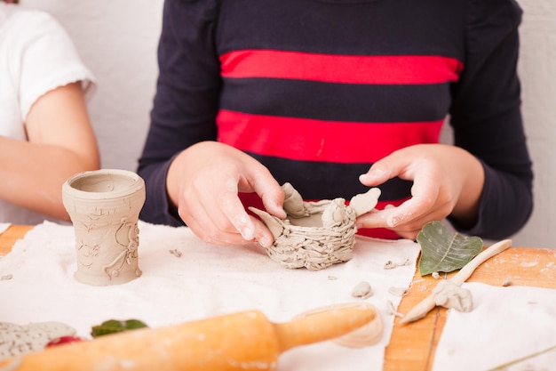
From end to end, how long is the ceramic cup?
(A) 0.503 m
(B) 0.051 m
(C) 0.110 m
(D) 0.235 m
C

Depth to the ceramic cup, please.
(A) 0.441 m
(B) 1.763 m
(C) 0.882 m
(D) 0.221 m
C

